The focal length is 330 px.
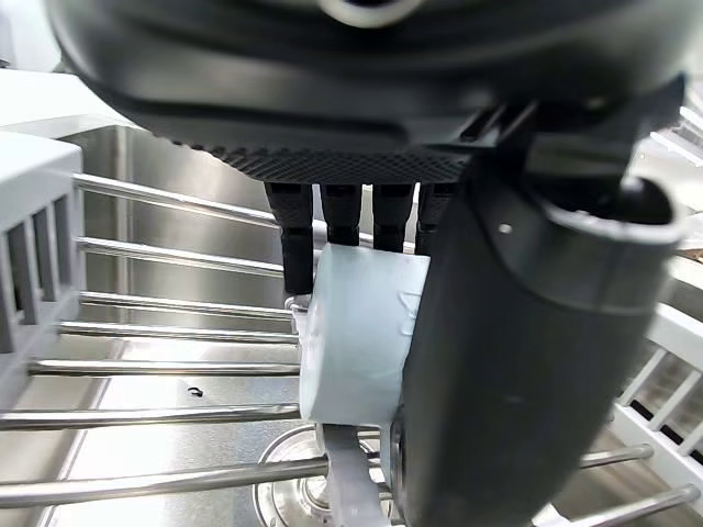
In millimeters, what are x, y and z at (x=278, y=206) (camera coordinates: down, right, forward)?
(-26, -32, 117)

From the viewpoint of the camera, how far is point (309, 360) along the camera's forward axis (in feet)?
0.347

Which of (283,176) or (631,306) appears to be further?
(283,176)

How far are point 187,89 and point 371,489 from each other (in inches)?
3.50

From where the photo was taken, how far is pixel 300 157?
6.9 centimetres

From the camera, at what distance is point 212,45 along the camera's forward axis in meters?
0.042

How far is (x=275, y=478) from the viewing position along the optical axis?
10.1cm

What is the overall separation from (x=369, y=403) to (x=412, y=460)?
0.106 feet

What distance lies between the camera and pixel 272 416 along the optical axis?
0.126 m

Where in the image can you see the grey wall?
(198,203)

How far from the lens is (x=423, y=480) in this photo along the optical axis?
63 millimetres

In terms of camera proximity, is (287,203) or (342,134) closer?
(342,134)

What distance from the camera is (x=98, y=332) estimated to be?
16.0 cm

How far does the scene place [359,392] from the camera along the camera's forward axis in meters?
0.096

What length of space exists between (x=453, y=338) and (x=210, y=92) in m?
0.052

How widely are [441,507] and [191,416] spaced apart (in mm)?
93

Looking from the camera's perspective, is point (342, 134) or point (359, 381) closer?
point (342, 134)

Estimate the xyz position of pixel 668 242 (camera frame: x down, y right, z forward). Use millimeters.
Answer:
(-5, 39, 42)
